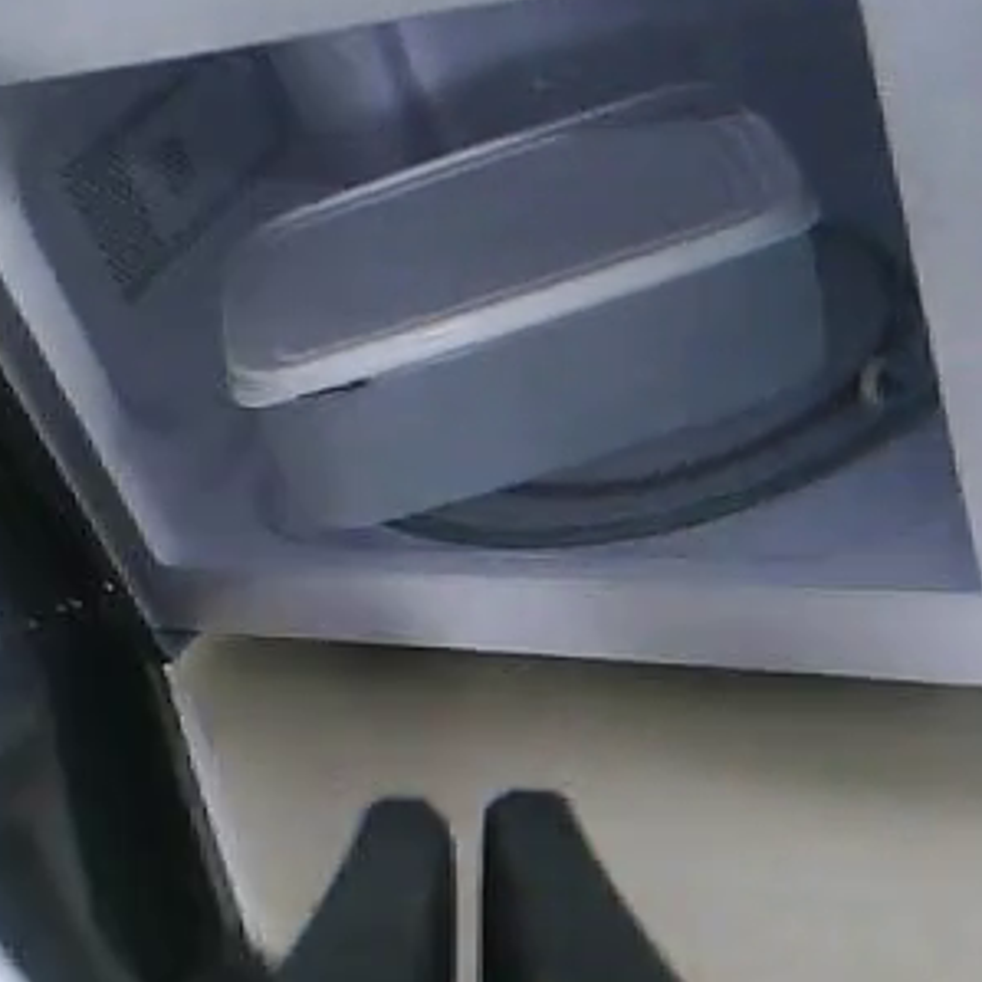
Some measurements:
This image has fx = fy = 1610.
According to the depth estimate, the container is 45.6 cm from the camera.
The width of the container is 17.4 cm.
